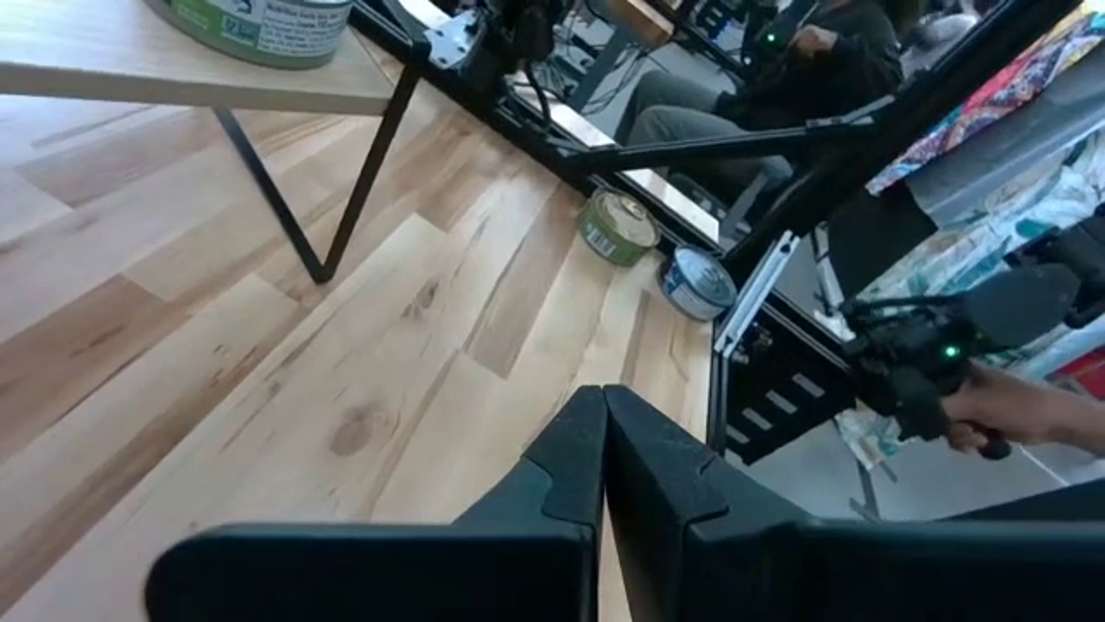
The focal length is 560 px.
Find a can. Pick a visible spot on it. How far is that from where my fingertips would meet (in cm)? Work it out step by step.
Where the fingertips would meet: at (608, 413), depth ≈ 11.0 cm
Can: at (618, 232), depth ≈ 57.2 cm
Forward = object depth − fingertip depth = 57.2 − 11.0 = 46.2 cm
Right of the fingertips ≈ 5.4 cm
Down from the fingertips ≈ -10.4 cm
Distance = √(forward² + right² + down²) = √(46.2² + 5.4² + (-10.4)²) = 47.7 cm
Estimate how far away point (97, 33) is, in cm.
20.1
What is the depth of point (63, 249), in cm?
29.3
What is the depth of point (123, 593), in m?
0.23
